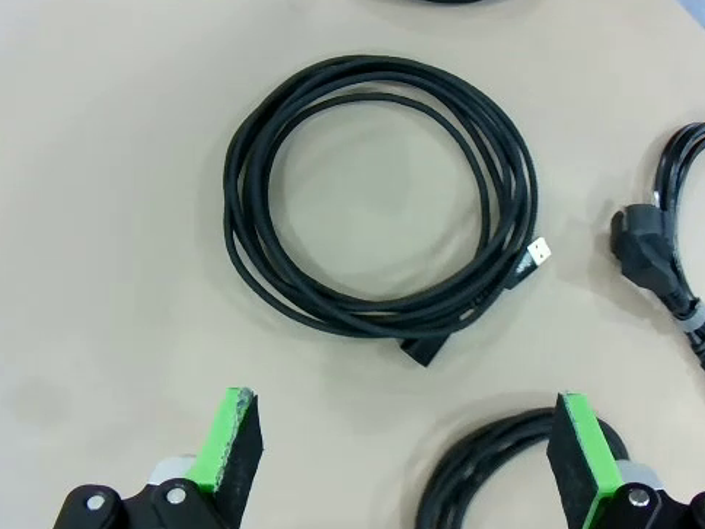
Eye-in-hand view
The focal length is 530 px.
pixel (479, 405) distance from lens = 26.5 cm.
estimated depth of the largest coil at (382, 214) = 26.8 cm.
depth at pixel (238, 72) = 26.7 cm.
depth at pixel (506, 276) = 25.8 cm.
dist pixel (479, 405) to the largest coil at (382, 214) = 11.2 cm.
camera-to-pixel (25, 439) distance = 23.9 cm.
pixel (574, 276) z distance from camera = 27.7 cm.
